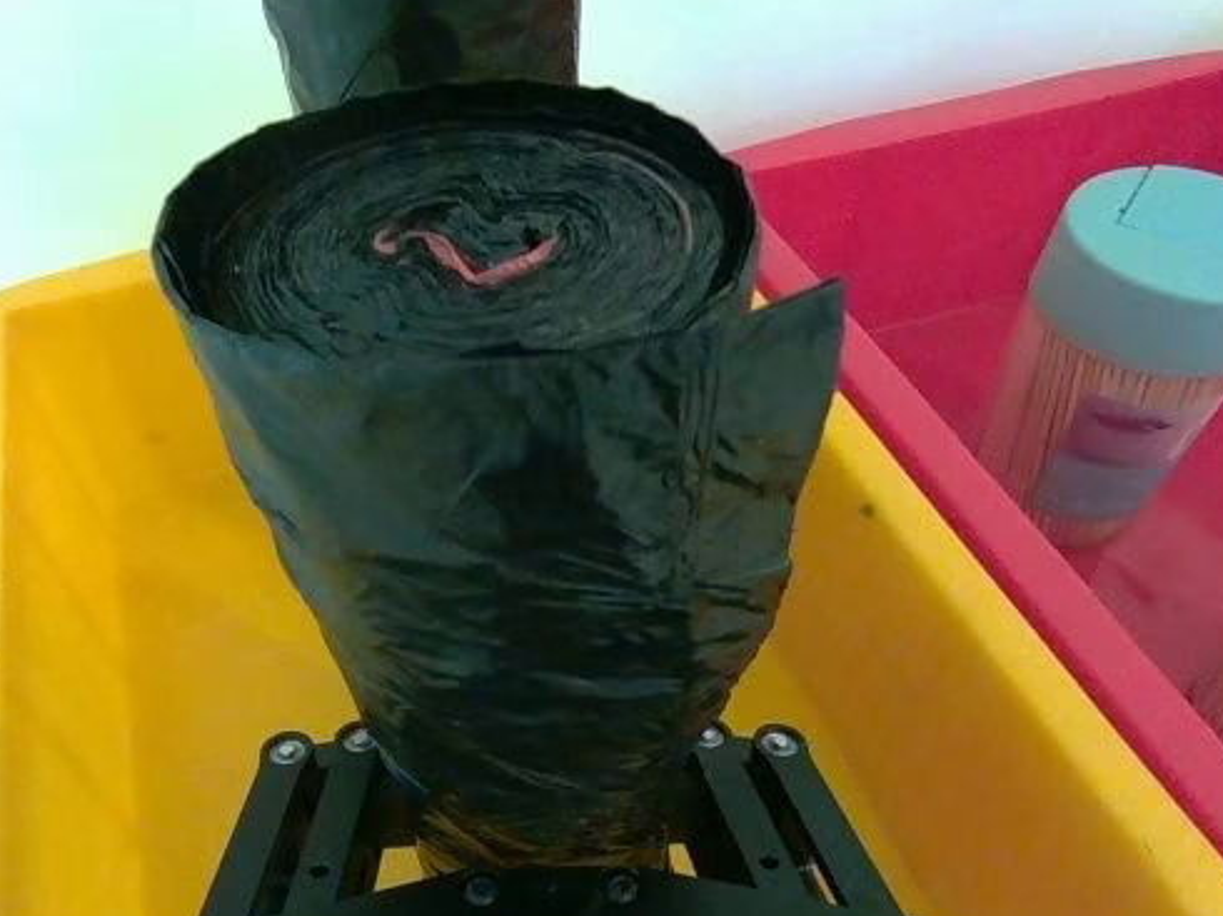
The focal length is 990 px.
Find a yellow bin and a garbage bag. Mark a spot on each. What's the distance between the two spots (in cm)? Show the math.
Yellow bin: at (136, 637), depth ≈ 26.5 cm
Garbage bag: at (517, 425), depth ≈ 7.5 cm
Difference in the image plane ≈ 10.4 cm
Depth difference = 26.5 − 7.5 = 19.0 cm
Straight-line distance = √(difference in the image plane² + depth difference²) = √(10.4² + 19.0²) = 21.7 cm
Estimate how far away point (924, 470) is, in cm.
19.0
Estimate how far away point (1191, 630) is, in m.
0.246
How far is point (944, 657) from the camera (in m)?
0.173
